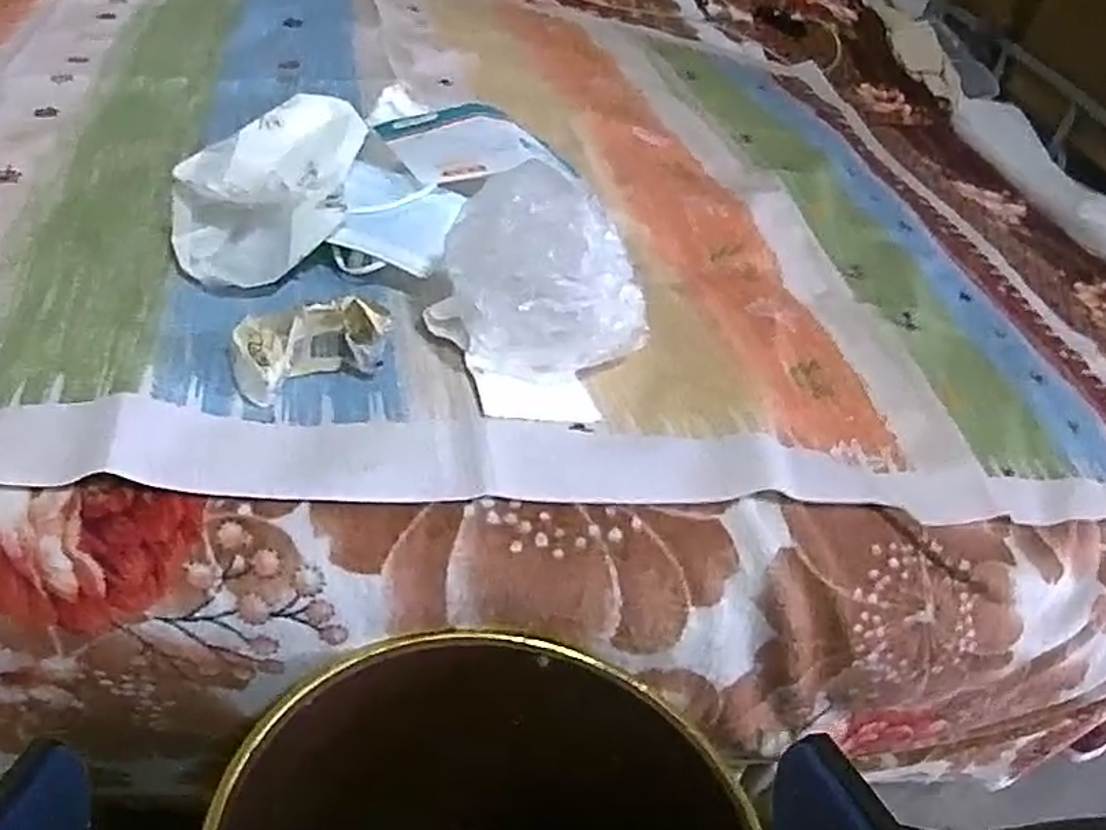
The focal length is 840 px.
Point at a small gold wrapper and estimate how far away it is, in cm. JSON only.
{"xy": [311, 344], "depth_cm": 38.9}
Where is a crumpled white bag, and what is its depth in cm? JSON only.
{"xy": [270, 193], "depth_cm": 40.8}
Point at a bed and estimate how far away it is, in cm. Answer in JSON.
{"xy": [557, 597], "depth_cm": 37.5}
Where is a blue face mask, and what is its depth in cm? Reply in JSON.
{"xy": [400, 221], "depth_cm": 43.5}
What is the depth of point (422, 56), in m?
0.703
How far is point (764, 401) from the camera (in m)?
0.442
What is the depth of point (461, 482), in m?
0.365
